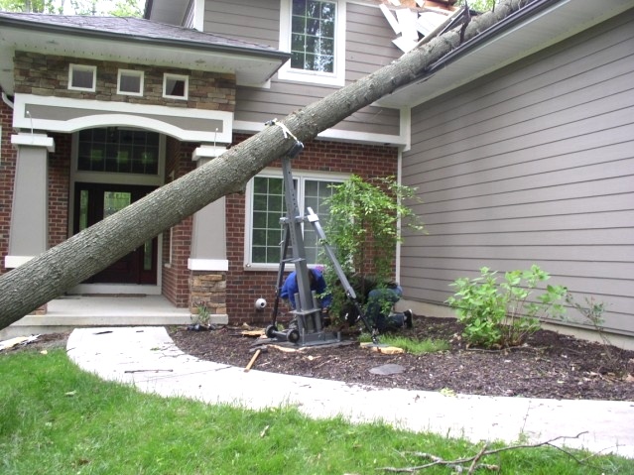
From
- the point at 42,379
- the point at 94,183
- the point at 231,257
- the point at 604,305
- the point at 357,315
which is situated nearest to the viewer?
the point at 42,379

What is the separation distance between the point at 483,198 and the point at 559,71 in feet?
6.62

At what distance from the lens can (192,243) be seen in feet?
28.0

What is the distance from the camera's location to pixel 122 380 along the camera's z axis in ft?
16.9

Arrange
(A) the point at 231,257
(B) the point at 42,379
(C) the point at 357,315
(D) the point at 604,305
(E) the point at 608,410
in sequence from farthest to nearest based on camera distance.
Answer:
(A) the point at 231,257
(C) the point at 357,315
(D) the point at 604,305
(B) the point at 42,379
(E) the point at 608,410

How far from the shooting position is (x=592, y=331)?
6.46 m

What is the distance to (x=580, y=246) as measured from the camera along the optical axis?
6654 mm

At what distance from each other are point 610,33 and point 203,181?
188 inches

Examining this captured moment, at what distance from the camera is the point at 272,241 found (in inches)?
390

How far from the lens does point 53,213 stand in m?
10.2

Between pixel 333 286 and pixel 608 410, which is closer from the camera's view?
pixel 608 410

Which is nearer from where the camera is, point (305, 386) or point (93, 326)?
point (305, 386)

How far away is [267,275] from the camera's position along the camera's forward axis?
9743mm

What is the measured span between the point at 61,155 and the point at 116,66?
9.50 ft

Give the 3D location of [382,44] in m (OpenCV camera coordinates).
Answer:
(1.19, -3.51, 10.48)

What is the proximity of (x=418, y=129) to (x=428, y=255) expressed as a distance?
88.8 inches

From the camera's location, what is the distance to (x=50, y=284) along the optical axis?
3.95 meters

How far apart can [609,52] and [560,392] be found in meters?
3.89

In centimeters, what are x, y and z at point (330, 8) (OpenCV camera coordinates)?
(25, -409, 1030)

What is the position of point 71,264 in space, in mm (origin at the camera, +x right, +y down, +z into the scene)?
(-1711, 187, 4037)

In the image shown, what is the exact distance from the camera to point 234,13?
969cm

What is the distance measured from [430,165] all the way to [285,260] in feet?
12.7
